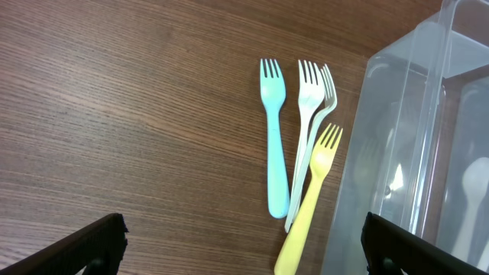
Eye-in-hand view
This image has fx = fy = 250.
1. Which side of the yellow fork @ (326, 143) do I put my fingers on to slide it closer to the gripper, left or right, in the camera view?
right
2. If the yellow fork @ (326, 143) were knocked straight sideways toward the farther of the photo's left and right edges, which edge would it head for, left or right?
left
